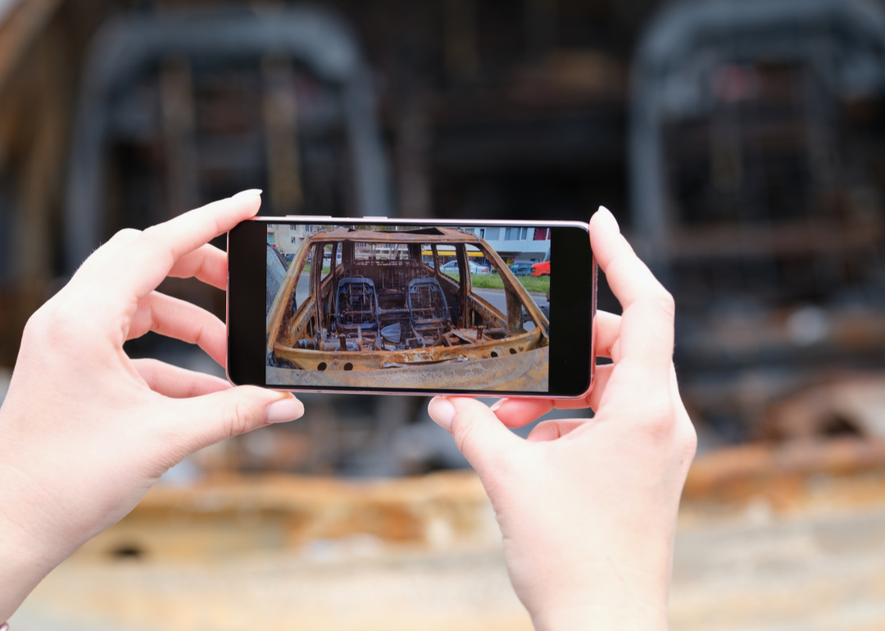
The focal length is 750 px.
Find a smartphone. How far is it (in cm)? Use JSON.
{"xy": [410, 306], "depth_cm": 30.8}
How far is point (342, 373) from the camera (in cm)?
31.0
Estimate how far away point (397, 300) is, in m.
0.306
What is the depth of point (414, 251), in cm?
30.5
